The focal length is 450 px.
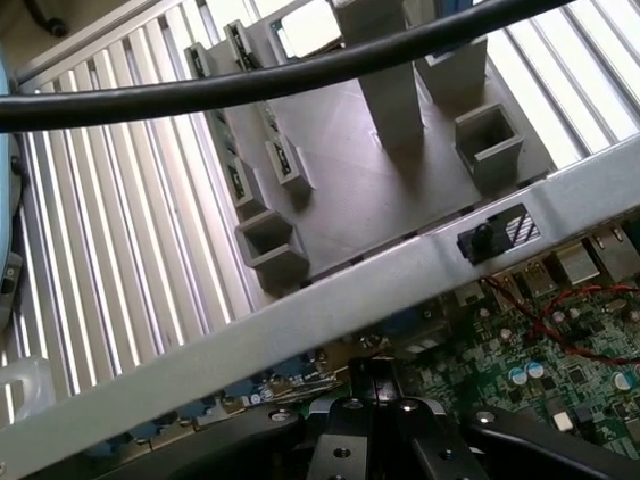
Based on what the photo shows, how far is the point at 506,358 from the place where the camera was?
0.244m

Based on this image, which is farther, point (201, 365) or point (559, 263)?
point (559, 263)

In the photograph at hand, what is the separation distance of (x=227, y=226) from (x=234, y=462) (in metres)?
0.266

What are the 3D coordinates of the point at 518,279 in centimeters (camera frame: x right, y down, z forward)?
(10.8, 2.1, 23.8)

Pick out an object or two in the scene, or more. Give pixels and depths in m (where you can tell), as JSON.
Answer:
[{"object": "motherboard", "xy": [587, 344], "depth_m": 0.232}, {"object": "black cable", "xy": [258, 82]}, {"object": "grey case wall", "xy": [315, 327], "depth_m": 0.122}]

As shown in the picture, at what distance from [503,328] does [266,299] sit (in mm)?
160

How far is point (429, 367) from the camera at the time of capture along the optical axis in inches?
10.06

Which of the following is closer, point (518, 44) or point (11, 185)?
point (518, 44)

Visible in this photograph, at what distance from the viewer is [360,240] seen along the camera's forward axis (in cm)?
30.4

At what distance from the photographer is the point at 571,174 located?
0.371 feet

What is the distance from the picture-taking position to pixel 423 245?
120 millimetres

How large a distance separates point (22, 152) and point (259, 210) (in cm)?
26.8

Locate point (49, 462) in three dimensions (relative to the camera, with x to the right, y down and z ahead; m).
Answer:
(-0.083, 0.068, 0.136)

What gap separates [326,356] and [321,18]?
0.912 ft

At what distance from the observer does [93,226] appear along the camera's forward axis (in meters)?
0.385

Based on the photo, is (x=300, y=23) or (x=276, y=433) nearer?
(x=276, y=433)

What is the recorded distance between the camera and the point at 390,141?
31.2cm

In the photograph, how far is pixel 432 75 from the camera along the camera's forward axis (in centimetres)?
29.0
